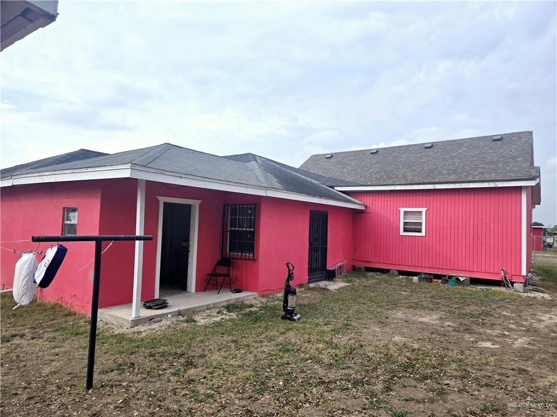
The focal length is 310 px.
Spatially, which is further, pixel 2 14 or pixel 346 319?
pixel 346 319

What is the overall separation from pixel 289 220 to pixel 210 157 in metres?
2.68

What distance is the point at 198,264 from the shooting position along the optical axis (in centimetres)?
702

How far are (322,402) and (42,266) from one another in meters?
5.06

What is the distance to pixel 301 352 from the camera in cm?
405

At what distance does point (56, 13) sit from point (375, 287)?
8.73 meters

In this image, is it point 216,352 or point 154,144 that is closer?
point 216,352

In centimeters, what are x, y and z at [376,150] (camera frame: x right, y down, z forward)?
(478, -283, 1525)

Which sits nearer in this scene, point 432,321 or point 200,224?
point 432,321

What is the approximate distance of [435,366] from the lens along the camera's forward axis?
3.66 metres

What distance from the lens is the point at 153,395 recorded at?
9.71ft

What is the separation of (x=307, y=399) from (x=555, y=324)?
17.4 ft

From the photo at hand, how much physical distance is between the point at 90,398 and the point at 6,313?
4.09 m

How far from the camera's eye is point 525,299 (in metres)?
7.56

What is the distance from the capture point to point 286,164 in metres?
13.8

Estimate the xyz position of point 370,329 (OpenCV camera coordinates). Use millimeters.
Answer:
(1479, 1953, 5027)

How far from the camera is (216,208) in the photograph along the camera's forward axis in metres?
7.48

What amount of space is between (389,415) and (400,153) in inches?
505

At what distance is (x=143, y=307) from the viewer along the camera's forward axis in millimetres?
5496

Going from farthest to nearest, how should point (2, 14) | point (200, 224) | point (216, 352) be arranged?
point (200, 224) → point (216, 352) → point (2, 14)

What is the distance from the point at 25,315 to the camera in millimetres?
5414

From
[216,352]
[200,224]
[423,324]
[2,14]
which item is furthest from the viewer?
[200,224]

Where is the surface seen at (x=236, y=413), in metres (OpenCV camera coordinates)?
(-0.36, 1.78, 2.70)
